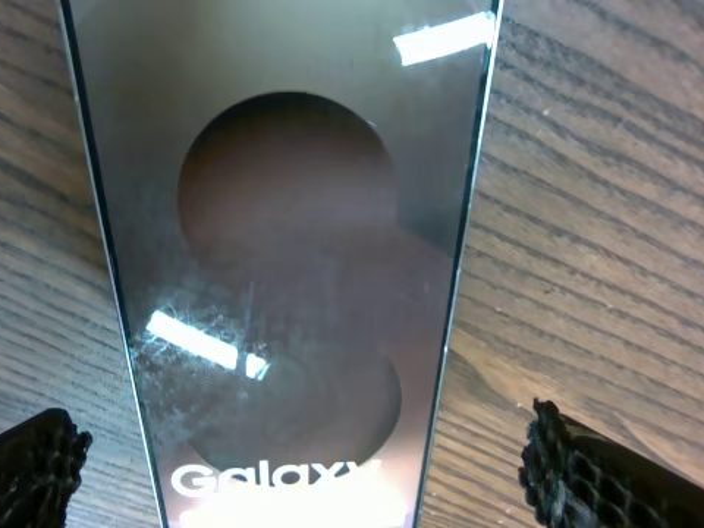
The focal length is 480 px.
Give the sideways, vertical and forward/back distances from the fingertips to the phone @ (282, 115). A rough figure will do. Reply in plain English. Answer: Relative to the gripper's fingertips, the phone @ (282, 115) is positioned 0cm to the left, 6cm up and 3cm forward.
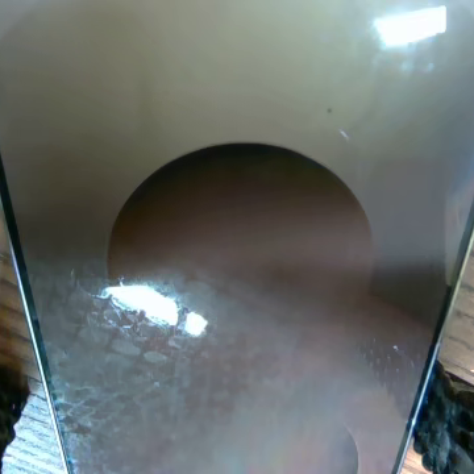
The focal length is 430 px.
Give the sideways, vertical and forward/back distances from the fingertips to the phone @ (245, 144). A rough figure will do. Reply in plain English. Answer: Relative to the gripper's fingertips, the phone @ (245, 144) is positioned 1cm to the right, 5cm up and 0cm forward.
